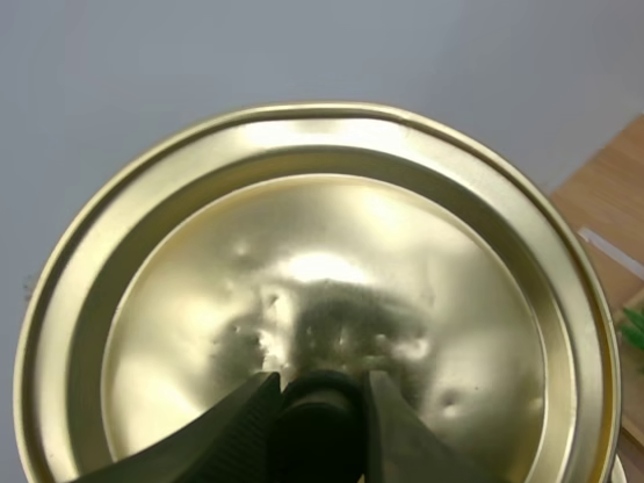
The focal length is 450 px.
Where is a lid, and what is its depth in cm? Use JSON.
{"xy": [353, 238], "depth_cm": 13.6}
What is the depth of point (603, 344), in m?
0.130
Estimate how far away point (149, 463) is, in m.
0.073
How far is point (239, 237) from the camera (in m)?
0.136
